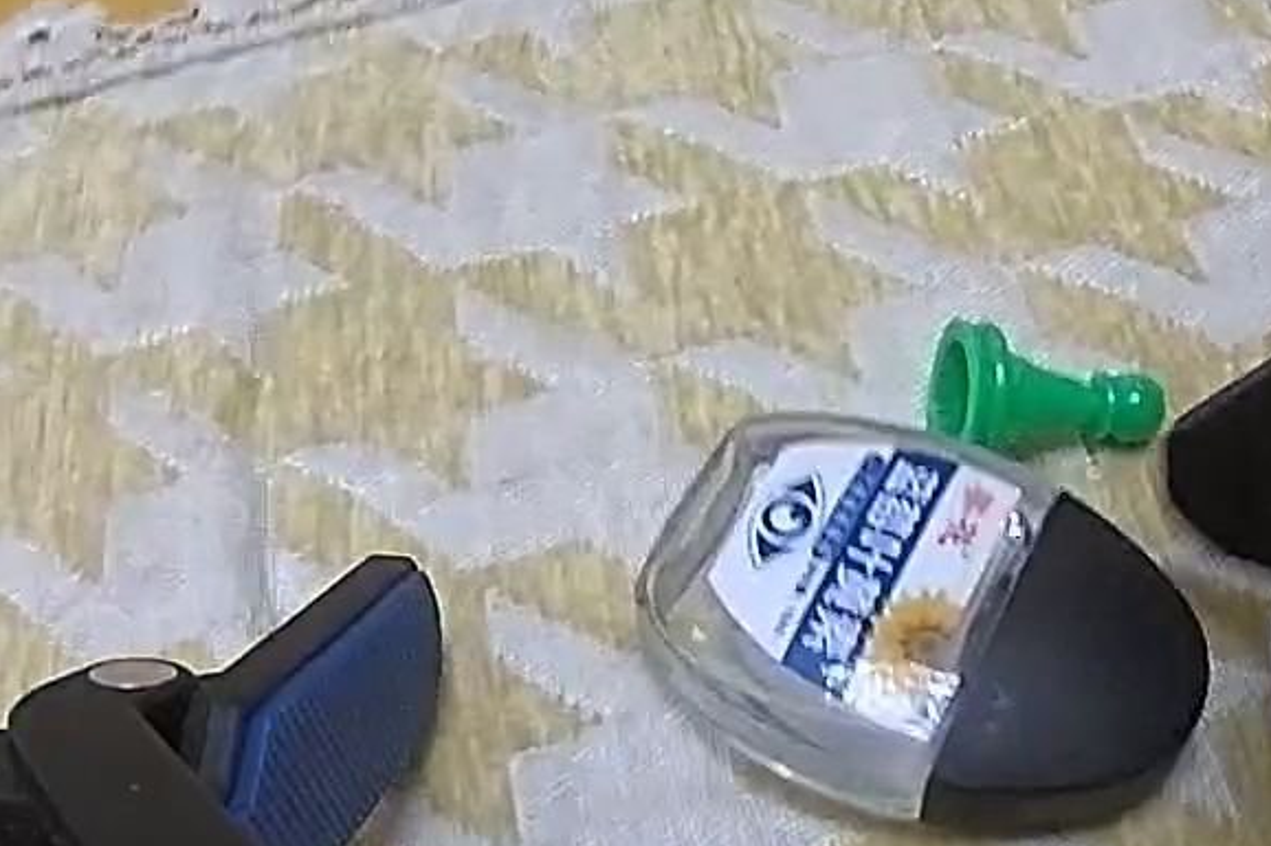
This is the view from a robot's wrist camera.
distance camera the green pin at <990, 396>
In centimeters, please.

17.3 centimetres

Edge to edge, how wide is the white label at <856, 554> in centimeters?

2.4 centimetres

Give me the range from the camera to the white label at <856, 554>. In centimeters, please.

15.1 centimetres

